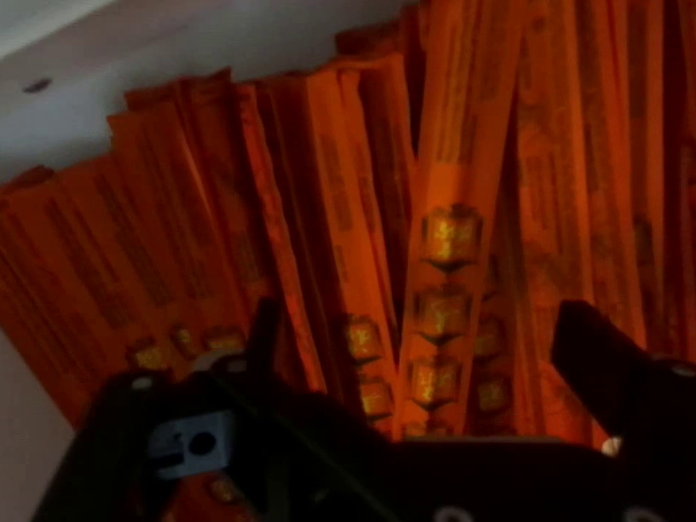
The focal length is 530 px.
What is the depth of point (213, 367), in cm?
11.5
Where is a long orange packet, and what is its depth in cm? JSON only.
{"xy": [475, 35], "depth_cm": 15.6}
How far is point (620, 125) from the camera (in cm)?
16.7
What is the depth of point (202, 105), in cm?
17.4
